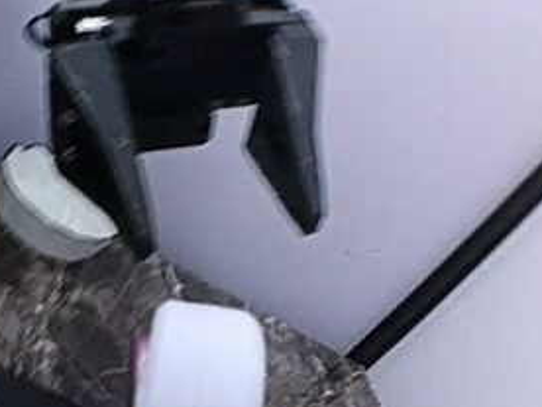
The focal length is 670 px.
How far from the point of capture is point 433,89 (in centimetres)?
81.2

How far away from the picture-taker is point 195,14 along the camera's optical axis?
0.252 metres

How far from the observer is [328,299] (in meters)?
0.945

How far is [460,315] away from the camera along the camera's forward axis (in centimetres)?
91.8

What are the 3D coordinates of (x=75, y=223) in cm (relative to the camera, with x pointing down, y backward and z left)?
(1.7, -61.4, 18.3)

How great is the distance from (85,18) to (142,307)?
0.456 meters

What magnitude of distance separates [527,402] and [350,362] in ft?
0.869

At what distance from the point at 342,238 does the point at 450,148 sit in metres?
0.187

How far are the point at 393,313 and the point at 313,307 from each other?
5.11 inches

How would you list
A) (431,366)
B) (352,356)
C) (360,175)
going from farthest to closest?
(352,356) → (431,366) → (360,175)

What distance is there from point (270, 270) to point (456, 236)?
27.7 cm

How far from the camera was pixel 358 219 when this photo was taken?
885mm

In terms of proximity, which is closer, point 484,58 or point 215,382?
point 215,382

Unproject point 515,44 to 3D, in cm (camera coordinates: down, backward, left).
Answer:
(-20.4, -80.8, -31.2)

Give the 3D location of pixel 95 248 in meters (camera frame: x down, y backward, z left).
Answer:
(0.042, -0.629, 0.168)

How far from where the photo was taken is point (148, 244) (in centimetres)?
22.8

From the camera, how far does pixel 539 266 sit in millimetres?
857

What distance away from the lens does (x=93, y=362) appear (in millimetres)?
542

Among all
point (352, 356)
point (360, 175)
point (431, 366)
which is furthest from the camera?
point (352, 356)

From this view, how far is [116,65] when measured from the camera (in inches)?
9.25

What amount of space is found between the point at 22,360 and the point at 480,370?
59.8 centimetres

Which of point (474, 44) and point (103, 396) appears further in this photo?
point (474, 44)

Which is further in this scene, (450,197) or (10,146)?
(450,197)
